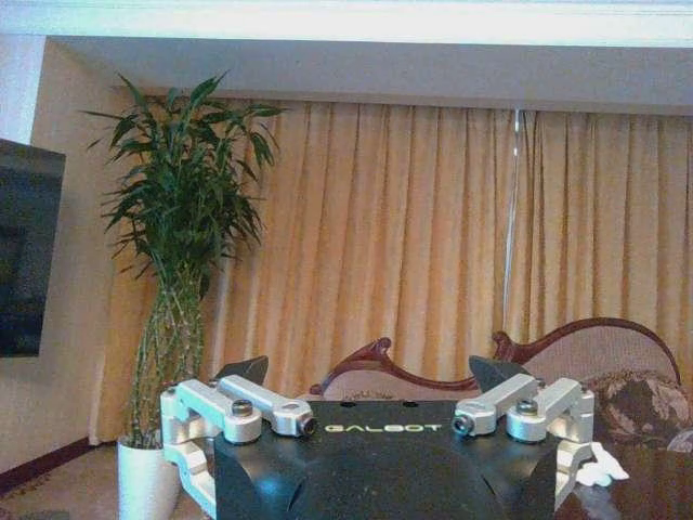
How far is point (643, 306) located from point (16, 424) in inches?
135.82

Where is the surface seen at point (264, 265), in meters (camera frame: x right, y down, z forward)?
(-0.527, 0.001, 2.673)

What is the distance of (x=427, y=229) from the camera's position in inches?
102.68

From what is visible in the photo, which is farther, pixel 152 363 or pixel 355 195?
pixel 355 195

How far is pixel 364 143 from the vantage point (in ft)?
8.867

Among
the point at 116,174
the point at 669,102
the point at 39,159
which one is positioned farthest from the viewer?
the point at 116,174

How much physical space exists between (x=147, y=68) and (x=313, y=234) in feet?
4.338

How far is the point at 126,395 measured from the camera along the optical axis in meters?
2.620

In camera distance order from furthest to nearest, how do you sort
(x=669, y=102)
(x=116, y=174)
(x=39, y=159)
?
(x=116, y=174) > (x=669, y=102) > (x=39, y=159)

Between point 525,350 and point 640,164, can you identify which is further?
point 640,164

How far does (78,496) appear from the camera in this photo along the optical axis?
6.784 feet

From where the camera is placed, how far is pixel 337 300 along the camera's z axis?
262.0cm

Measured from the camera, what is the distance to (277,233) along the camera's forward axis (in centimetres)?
268.7

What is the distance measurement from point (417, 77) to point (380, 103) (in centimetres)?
40.8

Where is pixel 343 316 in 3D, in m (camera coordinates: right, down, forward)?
(-0.031, 0.313, 2.611)

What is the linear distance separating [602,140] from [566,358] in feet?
4.866

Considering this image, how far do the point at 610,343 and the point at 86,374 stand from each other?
287.0 centimetres

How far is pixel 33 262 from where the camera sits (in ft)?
6.123

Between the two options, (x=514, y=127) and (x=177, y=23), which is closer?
(x=177, y=23)

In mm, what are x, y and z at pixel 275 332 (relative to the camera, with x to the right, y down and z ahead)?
(-452, 409, 2631)

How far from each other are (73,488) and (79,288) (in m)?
1.058

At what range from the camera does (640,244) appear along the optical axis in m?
2.511

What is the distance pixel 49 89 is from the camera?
7.079ft
